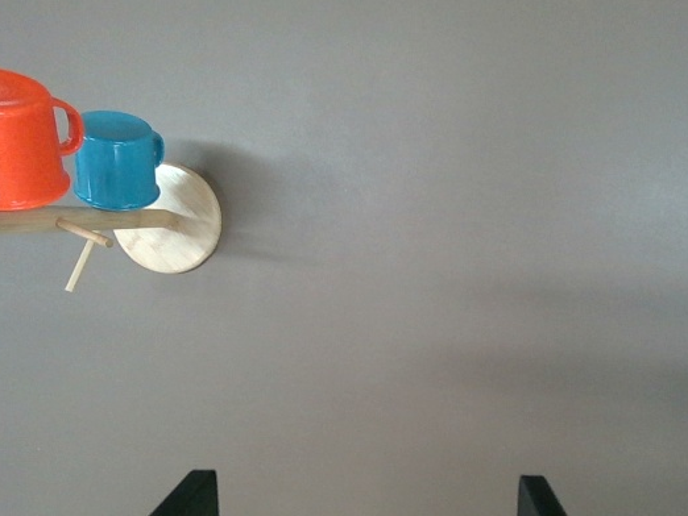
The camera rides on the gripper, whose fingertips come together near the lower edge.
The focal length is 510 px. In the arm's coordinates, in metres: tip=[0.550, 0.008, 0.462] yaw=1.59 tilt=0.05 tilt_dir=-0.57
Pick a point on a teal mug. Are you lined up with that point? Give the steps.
Teal mug: at (116, 162)
Where the gripper would land: (404, 310)
Offset right in the image ≈ -0.250 m
Offset up in the image ≈ 0.160 m
Image right, in the arm's axes = (cos(yaw), sin(yaw)) = (cos(1.59), sin(1.59)) = (-0.019, 1.000)
Image up, in the arm's axes = (-sin(yaw), cos(yaw)) = (-1.000, -0.019)
Move = offset right × image right + offset up × image up = -0.250 × (-0.019, 1.000) + 0.160 × (-1.000, -0.019) = (-0.155, -0.253) m
New position = tip + move = (0.550, 0.008) + (-0.155, -0.253) = (0.395, -0.245) m
Distance to move = √((-0.155)² + (-0.253)²) = 0.297 m
Lined up (within 0.02 m)? 0.297 ≥ 0.02, so no
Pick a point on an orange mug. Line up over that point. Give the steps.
Orange mug: at (15, 138)
Where the gripper would land: (404, 310)
Offset right in the image ≈ -0.239 m
Offset up in the image ≈ 0.155 m
Image right, in the arm's axes = (cos(yaw), sin(yaw)) = (cos(1.59), sin(1.59)) = (-0.019, 1.000)
Image up, in the arm's axes = (-sin(yaw), cos(yaw)) = (-1.000, -0.019)
Move = offset right × image right + offset up × image up = -0.239 × (-0.019, 1.000) + 0.155 × (-1.000, -0.019) = (-0.150, -0.242) m
New position = tip + move = (0.550, 0.008) + (-0.150, -0.242) = (0.400, -0.234) m
Distance to move = √((-0.150)² + (-0.242)²) = 0.285 m
Lined up before the move (within 0.02 m)? 0.285 ≥ 0.02, so no
